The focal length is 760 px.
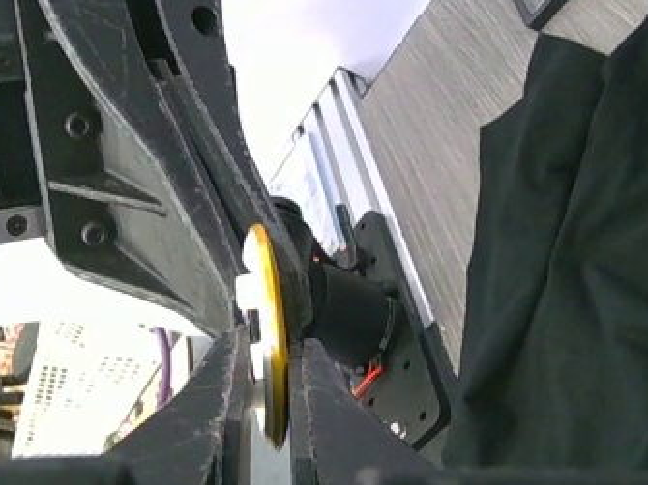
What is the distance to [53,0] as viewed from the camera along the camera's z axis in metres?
0.174

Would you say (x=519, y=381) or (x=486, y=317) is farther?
(x=486, y=317)

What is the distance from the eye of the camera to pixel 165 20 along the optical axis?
184 millimetres

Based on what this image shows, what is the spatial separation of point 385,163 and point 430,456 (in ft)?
0.818

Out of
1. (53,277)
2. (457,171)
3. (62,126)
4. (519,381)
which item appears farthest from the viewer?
(457,171)

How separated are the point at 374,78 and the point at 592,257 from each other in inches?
15.66

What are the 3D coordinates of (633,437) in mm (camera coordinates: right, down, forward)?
(132, 84, 327)

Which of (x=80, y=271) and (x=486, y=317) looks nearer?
(x=80, y=271)

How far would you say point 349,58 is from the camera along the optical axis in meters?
0.716

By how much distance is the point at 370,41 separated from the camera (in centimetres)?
70.4

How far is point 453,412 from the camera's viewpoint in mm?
417

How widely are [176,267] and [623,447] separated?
0.789 ft

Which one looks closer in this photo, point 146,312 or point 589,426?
point 589,426

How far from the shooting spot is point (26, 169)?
21.3 centimetres

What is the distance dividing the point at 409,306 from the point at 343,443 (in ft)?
1.374

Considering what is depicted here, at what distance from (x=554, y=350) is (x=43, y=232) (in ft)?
0.858

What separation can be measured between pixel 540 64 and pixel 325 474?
0.423 meters

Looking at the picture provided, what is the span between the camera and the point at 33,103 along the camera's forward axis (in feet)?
0.627

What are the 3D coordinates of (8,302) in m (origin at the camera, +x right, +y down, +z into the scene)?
(-0.202, 0.038, 0.474)

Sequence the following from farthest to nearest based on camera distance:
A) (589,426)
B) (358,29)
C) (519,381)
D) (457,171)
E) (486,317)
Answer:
(358,29)
(457,171)
(486,317)
(519,381)
(589,426)

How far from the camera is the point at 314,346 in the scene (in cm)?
13.4

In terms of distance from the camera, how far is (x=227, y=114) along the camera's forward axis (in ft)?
0.583

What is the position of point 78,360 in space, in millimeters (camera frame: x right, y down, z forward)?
(-352, 169, 1063)
